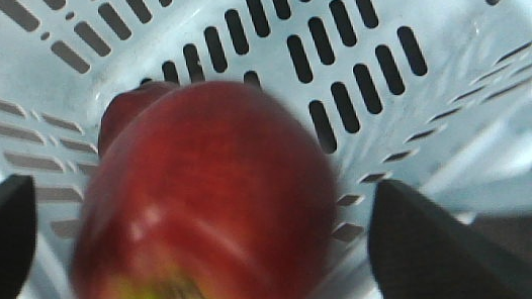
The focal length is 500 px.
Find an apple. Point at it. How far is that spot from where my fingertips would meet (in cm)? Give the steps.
Where the fingertips would meet: at (210, 211), depth ~ 12.0 cm
Apple: at (200, 252), depth ~ 11.8 cm
Forward = object depth - fingertip depth = 11.8 - 12.0 = -0.2 cm
Right of the fingertips ~ -0.2 cm
Down from the fingertips ~ 0.9 cm
Distance = sqrt(forward**2 + right**2 + down**2) = sqrt((-0.2)**2 + (-0.2)**2 + 0.9**2) = 0.9 cm
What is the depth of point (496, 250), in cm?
8.7
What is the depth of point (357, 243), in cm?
17.2
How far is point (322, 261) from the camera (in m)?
0.14
